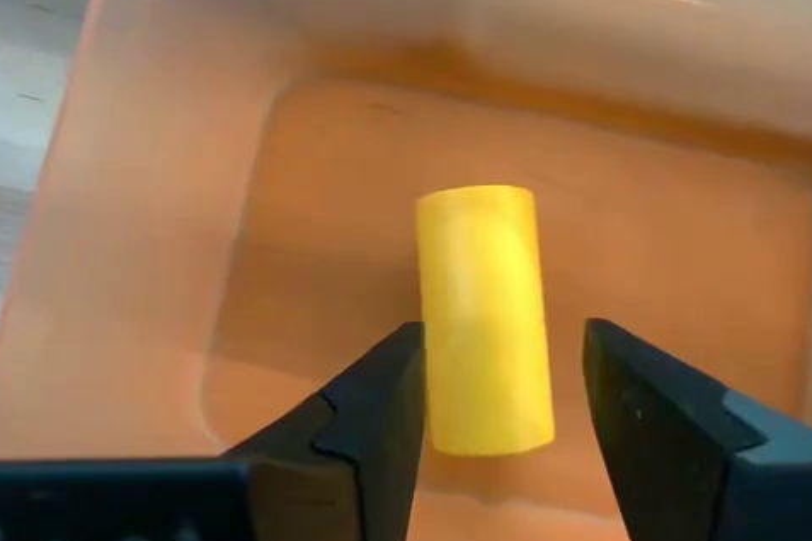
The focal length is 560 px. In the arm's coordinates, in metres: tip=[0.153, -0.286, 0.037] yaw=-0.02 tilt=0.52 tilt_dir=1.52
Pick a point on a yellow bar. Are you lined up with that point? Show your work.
Yellow bar: at (486, 318)
Going straight down, the gripper lands at: (510, 342)
Offset right in the picture ≈ -0.005 m
Offset up in the picture ≈ 0.005 m
Picture right, in the arm's axes = (cos(yaw), sin(yaw)) = (cos(-0.02), sin(-0.02)) = (1.000, -0.020)
Picture up, in the arm's axes = (-sin(yaw), cos(yaw)) = (0.020, 1.000)
Move = offset right * picture right + offset up * picture up = -0.005 * (1.000, -0.020) + 0.005 * (0.020, 1.000) = (-0.005, 0.005) m
Target = tip + move = (0.153, -0.286) + (-0.005, 0.005) = (0.148, -0.281) m
Length of the move = sqrt((-0.005)^2 + 0.005^2) = 0.007 m
Lined up (within 0.02 m)? 0.007 < 0.02, so yes
